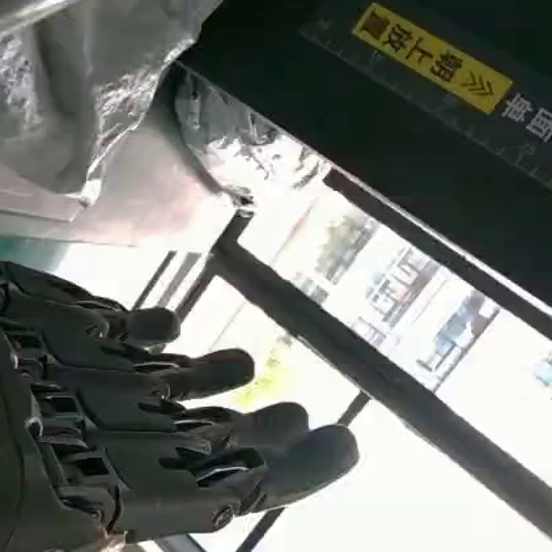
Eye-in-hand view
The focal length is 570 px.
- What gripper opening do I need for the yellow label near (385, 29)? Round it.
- It's about 2 centimetres across.
